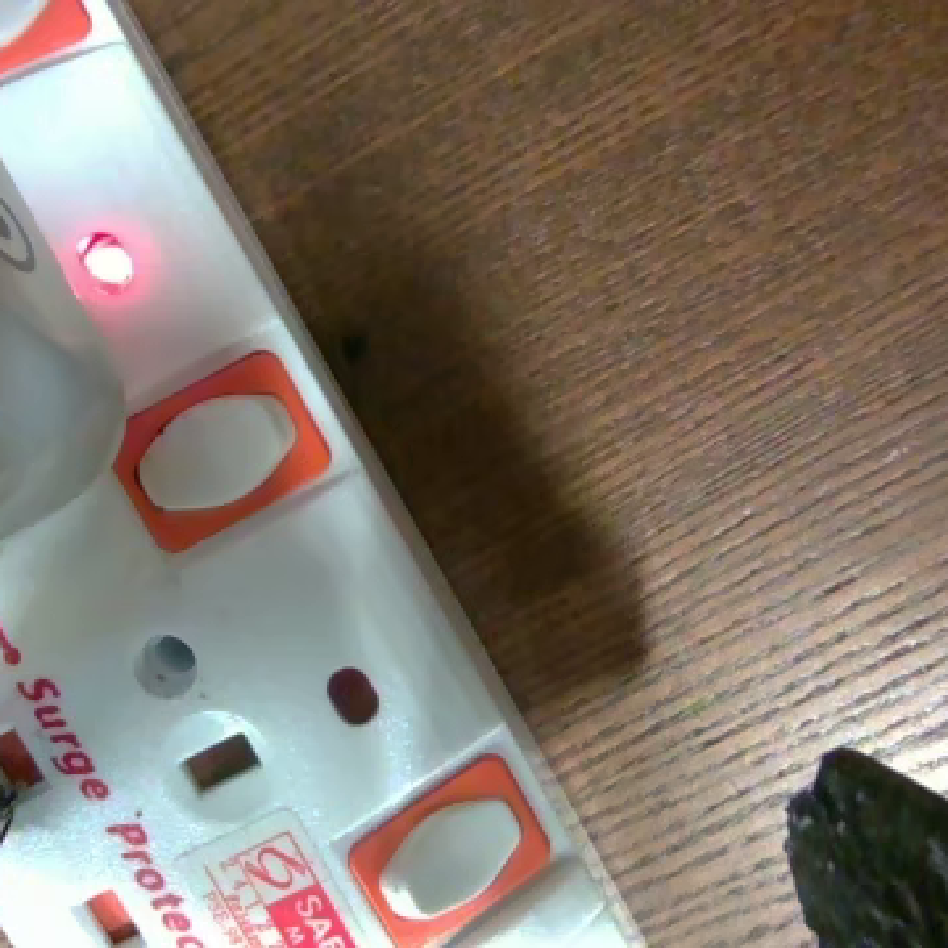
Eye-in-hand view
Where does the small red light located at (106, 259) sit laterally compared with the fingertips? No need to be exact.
Around 0.03 meters left.
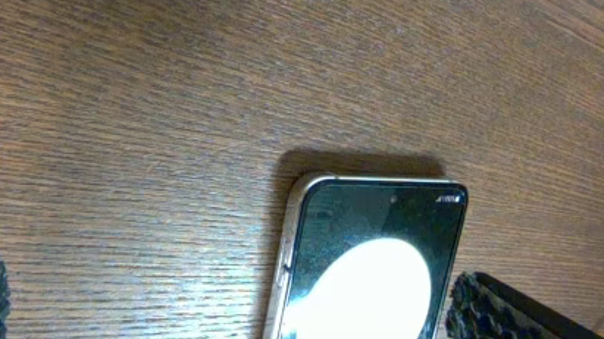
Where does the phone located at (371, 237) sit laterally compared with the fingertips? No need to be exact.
Around 0.04 meters right.
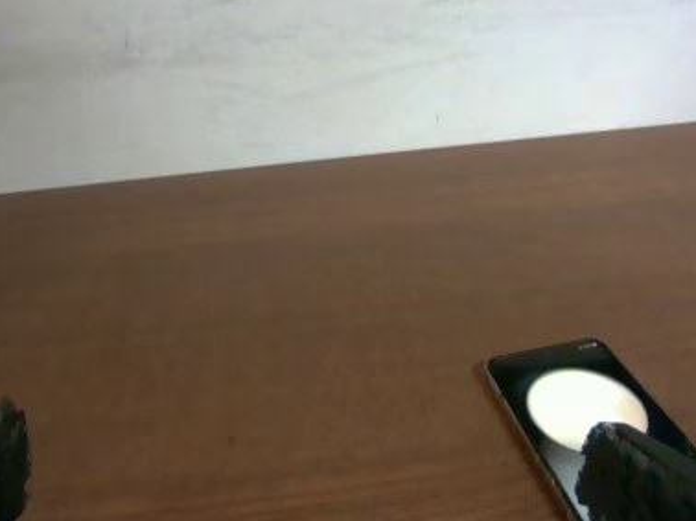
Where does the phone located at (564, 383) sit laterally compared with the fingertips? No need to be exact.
Around 0.13 meters right.
